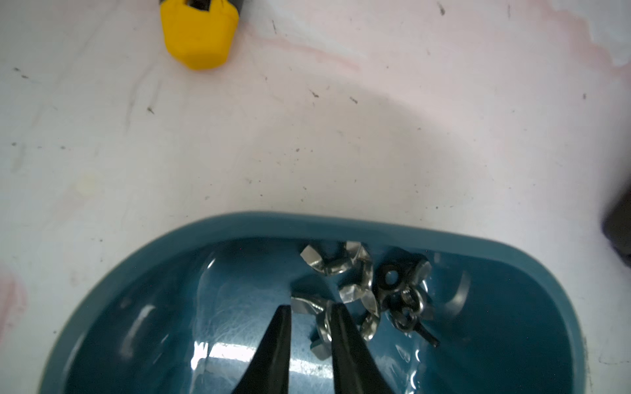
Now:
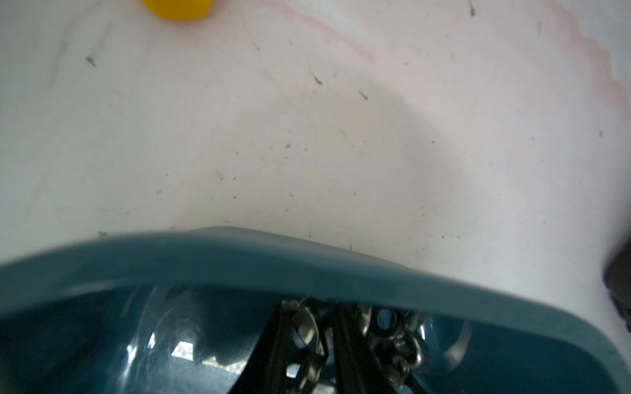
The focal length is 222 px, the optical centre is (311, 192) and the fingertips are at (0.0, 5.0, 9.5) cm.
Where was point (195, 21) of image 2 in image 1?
[218, 66]
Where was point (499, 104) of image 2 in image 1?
[477, 86]
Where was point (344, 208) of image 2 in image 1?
[348, 193]
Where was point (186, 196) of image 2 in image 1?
[226, 199]
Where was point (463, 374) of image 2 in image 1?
[466, 318]
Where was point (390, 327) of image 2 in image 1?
[395, 283]
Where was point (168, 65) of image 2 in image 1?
[202, 103]
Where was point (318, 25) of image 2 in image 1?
[311, 51]
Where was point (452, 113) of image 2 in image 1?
[434, 101]
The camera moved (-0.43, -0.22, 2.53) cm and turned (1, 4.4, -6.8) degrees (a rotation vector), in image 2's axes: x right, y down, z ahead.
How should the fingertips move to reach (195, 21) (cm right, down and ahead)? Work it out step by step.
In image 1: (218, 66)
Lens distortion: small
Corrected for the turn = (218, 66) rotated by (-1, -4.4, 6.8) degrees = (214, 56)
Disparity in y = 56 - 21 = 35 px
Pixels from centre = 56 - 192 = -136 px
Depth = (focal length * move down - pixels from centre * move ahead) / disparity = (222 * (-0.22) - (-136) * 2.53) / 35 = (-48.84 - (-344.08)) / 35 = 295.24 / 35 = 8.4 cm
Right of the camera ≈ -4.5 cm
Down from the camera ≈ -6.1 cm
From the fingertips = (right, down, depth) - fingertips = (-4.5, -6.1, 8.4) - (0.0, 5.0, 9.5) = (-4.5, -11.1, -1.1) cm
If I closed now, would that point be between the fingertips? no
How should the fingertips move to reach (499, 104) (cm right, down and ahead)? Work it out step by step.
In image 1: (477, 86)
Lens distortion: small
Corrected for the turn = (477, 86) rotated by (-1, -4.4, 6.8) degrees = (461, 114)
Disparity in x = 461 - 499 = -38 px
Pixels from centre = 461 - 311 = 150 px
Depth = (focal length * move right - pixels from centre * move ahead) / disparity = (222 * (-0.43) - 150 * 2.53) / (-38) = (-95.46 - 379.5) / (-38) = -474.96 / (-38) = 12.5 cm
Right of the camera ≈ 10.6 cm
Down from the camera ≈ -4.7 cm
From the fingertips = (right, down, depth) - fingertips = (10.6, -4.7, 12.5) - (0.0, 5.0, 9.5) = (10.6, -9.7, 3.0) cm
If I closed now, would that point be between the fingertips? no
